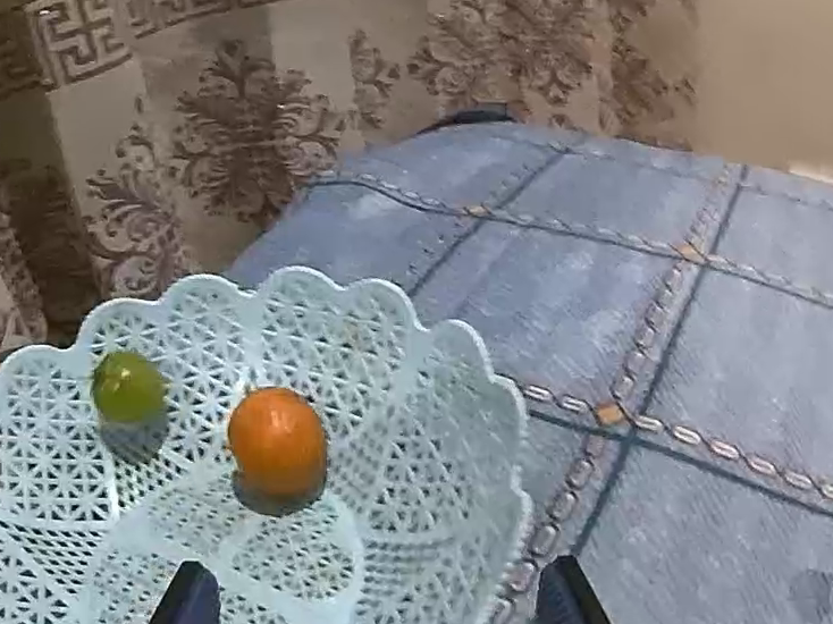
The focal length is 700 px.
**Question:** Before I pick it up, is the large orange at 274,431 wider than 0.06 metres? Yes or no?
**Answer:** no

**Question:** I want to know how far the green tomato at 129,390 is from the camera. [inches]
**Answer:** roughly 10.1 inches

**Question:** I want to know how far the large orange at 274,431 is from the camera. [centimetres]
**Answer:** roughly 23.2 centimetres

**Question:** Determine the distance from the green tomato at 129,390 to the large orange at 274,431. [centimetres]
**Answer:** roughly 6.6 centimetres

